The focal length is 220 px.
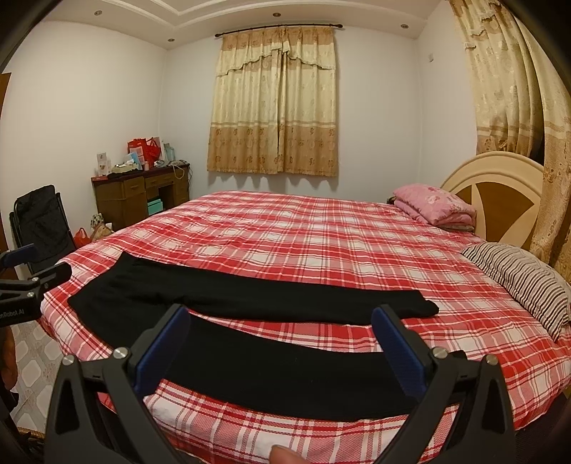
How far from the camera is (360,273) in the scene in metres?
0.565

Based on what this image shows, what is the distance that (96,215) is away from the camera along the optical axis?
1.652 metres

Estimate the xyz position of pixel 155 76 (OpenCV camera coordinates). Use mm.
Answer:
(-1670, -2276, 1951)

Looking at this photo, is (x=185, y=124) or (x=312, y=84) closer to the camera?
(x=312, y=84)

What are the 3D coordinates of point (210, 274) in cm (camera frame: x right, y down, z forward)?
(-17.0, 7.7, 52.6)

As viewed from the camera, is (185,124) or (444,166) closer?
(444,166)

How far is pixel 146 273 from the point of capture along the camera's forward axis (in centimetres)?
49.0

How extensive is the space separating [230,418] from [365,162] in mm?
2397

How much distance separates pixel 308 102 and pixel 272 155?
0.708m

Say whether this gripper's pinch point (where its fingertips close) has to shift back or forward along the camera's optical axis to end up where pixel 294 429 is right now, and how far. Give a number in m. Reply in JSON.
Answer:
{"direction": "forward", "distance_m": 0.068}

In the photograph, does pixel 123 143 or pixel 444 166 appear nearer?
pixel 444 166

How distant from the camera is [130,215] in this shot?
1.710 meters

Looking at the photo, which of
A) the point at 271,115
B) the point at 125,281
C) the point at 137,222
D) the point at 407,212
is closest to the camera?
the point at 125,281

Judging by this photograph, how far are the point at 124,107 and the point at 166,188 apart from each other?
1209mm

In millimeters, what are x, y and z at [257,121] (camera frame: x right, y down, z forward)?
(-220, -1339, 2119)

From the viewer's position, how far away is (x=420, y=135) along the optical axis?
1.807m

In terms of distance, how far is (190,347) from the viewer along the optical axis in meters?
0.310

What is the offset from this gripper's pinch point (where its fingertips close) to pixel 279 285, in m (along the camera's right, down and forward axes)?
(0.003, 0.060, 0.374)

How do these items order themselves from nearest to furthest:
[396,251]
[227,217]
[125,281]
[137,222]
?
[125,281] < [396,251] < [227,217] < [137,222]

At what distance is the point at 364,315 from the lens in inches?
15.89

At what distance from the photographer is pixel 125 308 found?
0.362 m

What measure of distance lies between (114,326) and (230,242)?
472mm

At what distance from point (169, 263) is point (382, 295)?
56.6 cm

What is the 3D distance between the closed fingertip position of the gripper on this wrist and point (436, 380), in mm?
97

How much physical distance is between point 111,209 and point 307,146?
6.925 ft

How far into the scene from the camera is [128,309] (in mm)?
361

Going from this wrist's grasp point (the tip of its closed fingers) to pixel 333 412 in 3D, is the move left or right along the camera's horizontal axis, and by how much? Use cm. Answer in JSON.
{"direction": "right", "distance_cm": 7.1}
